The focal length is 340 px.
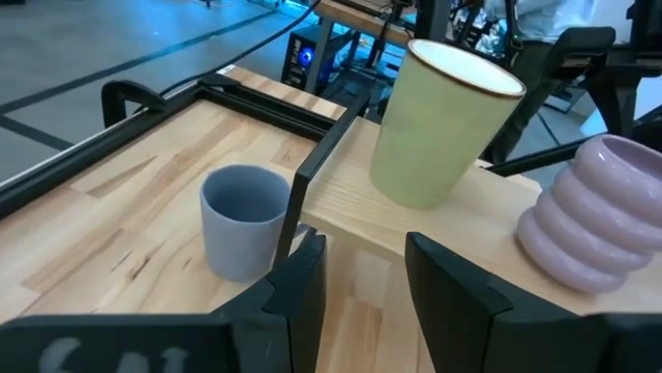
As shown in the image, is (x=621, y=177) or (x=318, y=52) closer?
(x=621, y=177)

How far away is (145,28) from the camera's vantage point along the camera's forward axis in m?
2.848

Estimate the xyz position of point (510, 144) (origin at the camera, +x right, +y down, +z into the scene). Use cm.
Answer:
(96.3, -24.9, 182.5)

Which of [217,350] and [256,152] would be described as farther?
[256,152]

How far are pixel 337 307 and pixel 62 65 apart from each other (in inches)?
101.12

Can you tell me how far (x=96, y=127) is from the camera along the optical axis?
173.2 cm

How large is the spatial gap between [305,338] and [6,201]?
16.55 inches

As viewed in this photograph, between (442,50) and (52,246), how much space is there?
1.341ft

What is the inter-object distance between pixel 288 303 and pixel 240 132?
21.69 inches

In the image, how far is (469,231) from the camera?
29.5cm

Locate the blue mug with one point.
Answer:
(243, 222)

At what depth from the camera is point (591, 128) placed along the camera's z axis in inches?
148.19

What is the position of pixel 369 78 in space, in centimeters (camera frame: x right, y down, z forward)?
(30.2, -95.5, 286.4)

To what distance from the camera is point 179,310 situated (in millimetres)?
317

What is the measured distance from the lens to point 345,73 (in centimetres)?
280.8

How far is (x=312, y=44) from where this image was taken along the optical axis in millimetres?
2314

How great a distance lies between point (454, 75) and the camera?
8.67 inches

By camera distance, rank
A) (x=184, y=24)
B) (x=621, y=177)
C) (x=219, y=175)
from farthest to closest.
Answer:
(x=184, y=24) → (x=219, y=175) → (x=621, y=177)
